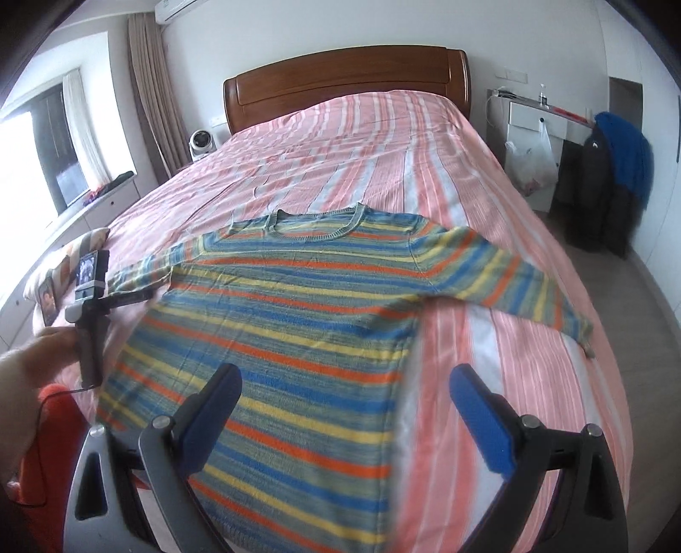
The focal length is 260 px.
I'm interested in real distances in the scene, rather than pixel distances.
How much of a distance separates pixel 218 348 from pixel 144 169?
2640mm

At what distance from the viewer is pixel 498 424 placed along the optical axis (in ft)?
0.210

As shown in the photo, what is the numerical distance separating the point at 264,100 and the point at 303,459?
6.916 ft

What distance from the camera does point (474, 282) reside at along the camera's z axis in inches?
10.93

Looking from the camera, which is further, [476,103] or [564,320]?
[476,103]

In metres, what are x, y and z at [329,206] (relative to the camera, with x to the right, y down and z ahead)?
(-0.027, -0.164, 0.490)

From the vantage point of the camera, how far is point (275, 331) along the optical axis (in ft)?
0.888

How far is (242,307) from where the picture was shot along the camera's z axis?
303 millimetres

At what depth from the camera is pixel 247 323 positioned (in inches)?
11.09

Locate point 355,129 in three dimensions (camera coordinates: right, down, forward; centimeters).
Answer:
(5.8, -82.8, 116.0)

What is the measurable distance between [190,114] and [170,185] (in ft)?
5.146

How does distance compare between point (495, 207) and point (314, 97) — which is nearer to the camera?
point (495, 207)

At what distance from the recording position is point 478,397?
80mm

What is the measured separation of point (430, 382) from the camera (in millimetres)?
209

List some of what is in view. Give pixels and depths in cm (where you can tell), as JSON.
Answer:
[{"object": "white nightstand", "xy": [536, 123], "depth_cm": 89.1}, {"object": "small fan", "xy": [202, 144], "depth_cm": 182.9}, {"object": "striped sweater", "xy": [298, 306], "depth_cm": 29.8}, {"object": "plastic bag", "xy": [532, 165], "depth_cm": 104.1}, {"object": "pink striped bed", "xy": [362, 140], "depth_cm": 96.5}, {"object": "window ledge", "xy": [123, 190]}]

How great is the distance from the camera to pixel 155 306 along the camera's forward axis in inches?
12.61

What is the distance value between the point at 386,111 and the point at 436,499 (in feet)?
4.972

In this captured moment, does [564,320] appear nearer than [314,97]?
Yes
